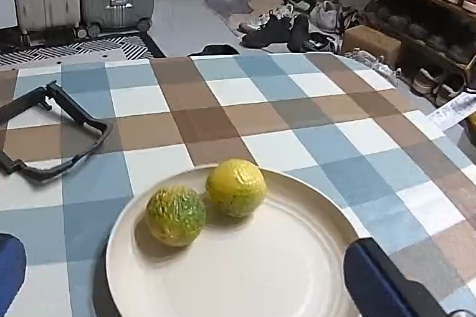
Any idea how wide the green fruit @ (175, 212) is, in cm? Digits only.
5.3
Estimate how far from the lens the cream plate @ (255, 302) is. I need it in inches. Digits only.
11.7
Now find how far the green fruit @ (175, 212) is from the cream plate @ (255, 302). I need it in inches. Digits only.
4.1
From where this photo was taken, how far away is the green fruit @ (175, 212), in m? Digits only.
0.318
